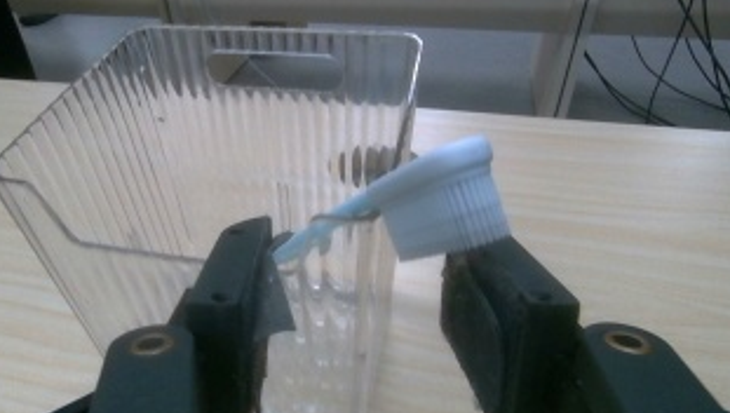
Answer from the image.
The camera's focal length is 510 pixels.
- Which one is less deep in the scene, point (726, 184) or point (62, 350)?
- point (62, 350)
- Which is farther from the spot the photo was taken from, point (294, 12) or point (365, 339)?
- point (294, 12)
- From the camera, how far is point (231, 278)? Round it.
- roughly 3 inches
- Say the depth of point (287, 179). Round it.
- roughly 9 inches
- What distance is point (38, 57) from the camera at? Round it.
- roughly 85 inches
- What is the distance between point (726, 184) and point (287, 179), measured point to point? Round it.
- roughly 10 inches
